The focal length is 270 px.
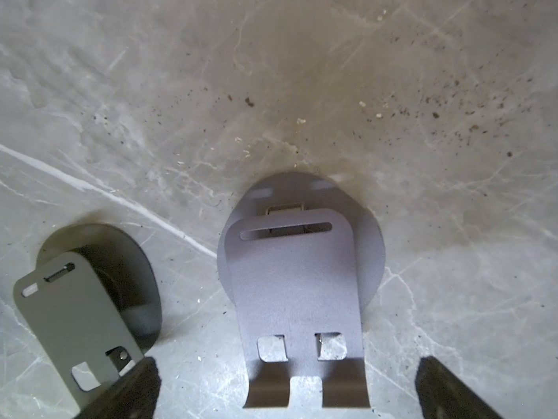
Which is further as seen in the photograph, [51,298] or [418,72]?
[51,298]

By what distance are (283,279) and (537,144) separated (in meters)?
0.124

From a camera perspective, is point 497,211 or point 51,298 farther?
point 51,298

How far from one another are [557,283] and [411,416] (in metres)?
0.095

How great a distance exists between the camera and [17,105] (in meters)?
0.154

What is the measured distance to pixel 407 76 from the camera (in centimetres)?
12.0

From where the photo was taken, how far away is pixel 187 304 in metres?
0.153

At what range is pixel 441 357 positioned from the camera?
5.27 inches

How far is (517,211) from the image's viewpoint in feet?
0.394

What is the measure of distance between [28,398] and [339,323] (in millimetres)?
225

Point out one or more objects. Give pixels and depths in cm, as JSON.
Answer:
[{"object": "phone stand", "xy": [295, 289], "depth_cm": 12.2}]

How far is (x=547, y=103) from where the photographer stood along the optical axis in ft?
0.372

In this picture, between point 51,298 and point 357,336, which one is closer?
point 357,336

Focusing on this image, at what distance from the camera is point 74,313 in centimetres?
14.5

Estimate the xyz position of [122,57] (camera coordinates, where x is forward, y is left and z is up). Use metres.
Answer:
(0.141, 0.080, 0.072)

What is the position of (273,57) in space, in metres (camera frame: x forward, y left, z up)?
(0.129, 0.002, 0.067)

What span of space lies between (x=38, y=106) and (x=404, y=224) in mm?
205

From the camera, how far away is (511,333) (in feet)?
0.416
